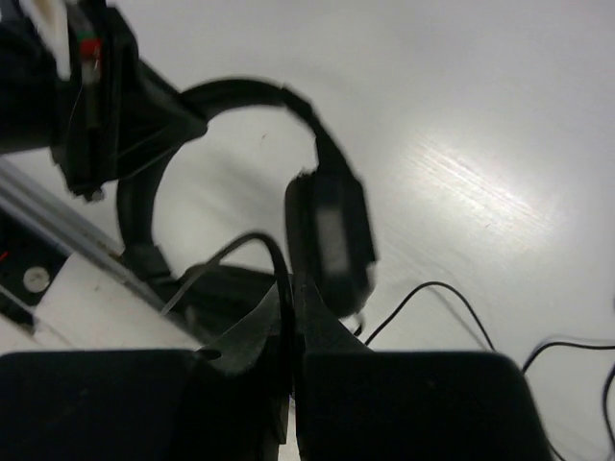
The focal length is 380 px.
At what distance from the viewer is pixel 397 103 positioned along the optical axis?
0.39 meters

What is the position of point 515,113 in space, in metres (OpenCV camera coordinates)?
(0.209, -0.121, 0.381)

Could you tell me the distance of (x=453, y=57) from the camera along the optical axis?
38.7 centimetres

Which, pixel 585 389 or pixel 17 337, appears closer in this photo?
pixel 585 389

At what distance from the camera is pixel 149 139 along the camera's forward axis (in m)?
0.24

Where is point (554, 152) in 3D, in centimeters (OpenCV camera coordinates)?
(24.6, -8.1, 37.6)

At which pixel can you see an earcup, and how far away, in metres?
(332, 230), 0.199 metres

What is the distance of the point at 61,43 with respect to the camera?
0.15 meters

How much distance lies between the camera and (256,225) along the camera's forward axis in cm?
40.8

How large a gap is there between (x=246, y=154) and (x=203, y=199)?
2.69 inches

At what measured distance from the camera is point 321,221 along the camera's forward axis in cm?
19.9

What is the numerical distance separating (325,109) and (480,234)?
0.677ft

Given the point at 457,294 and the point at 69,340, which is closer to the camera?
the point at 457,294

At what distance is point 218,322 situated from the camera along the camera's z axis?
25.1 centimetres

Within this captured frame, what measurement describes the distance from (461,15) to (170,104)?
323 mm

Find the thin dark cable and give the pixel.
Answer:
(278,259)

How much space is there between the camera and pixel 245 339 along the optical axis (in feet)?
0.27

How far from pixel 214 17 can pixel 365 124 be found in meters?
0.20
